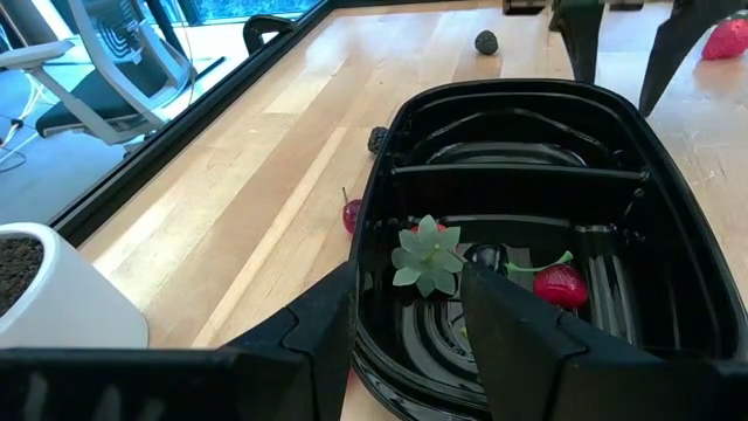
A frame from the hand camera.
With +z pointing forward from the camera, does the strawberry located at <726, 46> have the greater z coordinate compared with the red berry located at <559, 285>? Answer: yes
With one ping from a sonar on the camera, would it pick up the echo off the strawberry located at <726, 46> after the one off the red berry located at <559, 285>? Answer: yes
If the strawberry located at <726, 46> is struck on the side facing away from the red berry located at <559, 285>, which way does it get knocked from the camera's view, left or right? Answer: left
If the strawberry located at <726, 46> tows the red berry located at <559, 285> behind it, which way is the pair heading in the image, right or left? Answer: right
